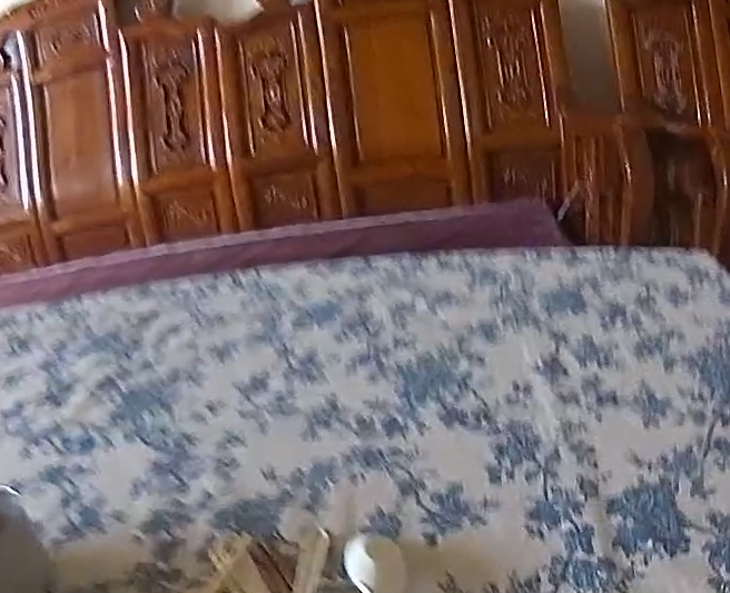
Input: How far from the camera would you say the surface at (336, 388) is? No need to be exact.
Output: around 0.5m
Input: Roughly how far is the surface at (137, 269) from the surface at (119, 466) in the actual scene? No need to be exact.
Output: around 0.9m
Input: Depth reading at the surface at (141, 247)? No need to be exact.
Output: around 1.5m
